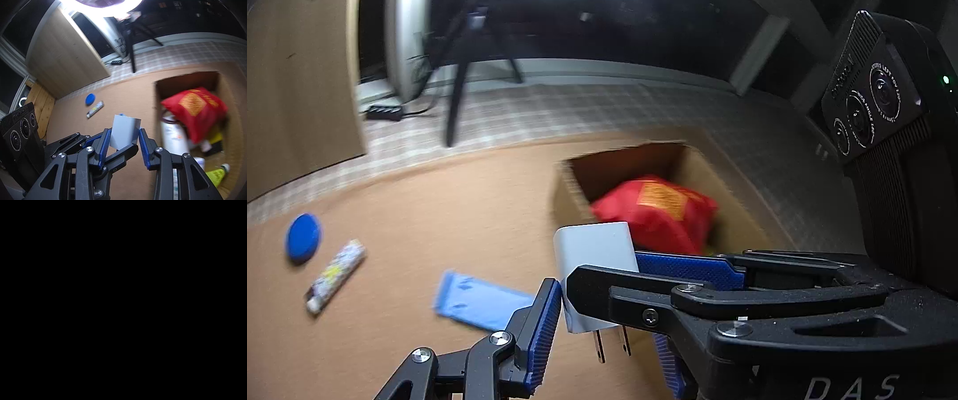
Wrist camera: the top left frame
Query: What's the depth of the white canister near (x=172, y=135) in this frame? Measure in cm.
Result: It's about 15.6 centimeters away.
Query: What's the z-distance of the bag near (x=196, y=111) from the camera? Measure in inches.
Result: Around 4.7 inches.
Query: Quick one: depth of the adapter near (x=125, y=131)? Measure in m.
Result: Around 0.118 meters.
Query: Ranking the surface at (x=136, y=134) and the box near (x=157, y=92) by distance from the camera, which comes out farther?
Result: The box near (x=157, y=92) is further.
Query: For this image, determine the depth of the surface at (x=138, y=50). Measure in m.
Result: Approximately 0.383 meters.
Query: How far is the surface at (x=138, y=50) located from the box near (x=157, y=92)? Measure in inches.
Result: Approximately 11.8 inches.
